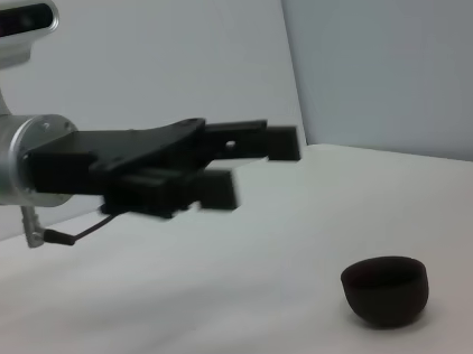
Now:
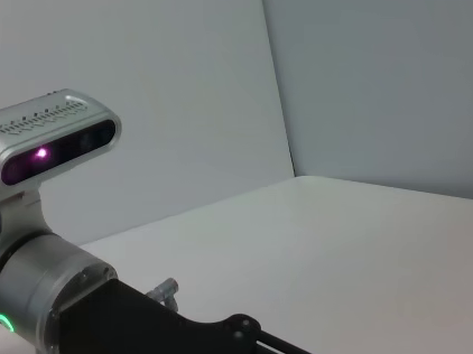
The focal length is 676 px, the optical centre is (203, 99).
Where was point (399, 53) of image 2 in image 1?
[412, 19]
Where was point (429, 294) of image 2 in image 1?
[442, 249]
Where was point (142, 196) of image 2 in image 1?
hidden
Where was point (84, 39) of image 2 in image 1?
[99, 7]
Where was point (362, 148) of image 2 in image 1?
[374, 115]
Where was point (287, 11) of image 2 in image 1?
out of view
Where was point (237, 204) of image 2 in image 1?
[249, 170]
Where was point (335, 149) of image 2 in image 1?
[347, 117]
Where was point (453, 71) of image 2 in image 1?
[466, 36]
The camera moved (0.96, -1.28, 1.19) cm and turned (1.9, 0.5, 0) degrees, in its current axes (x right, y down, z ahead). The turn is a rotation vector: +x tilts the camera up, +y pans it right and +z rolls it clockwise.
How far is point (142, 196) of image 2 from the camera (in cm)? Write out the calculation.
Same point in image 1: hidden, so can't triangulate
Depth ≈ 85.3 cm
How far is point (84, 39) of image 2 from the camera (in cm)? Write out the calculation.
Same point in image 1: (99, 7)
Lens distortion: small
With the camera's turn undone = (99, 7) rotated by (-1.9, -0.5, 0) degrees = (93, 30)
Shift in x = 93 - 84 = 9 px, too small to triangulate
Depth ≈ 82.1 cm
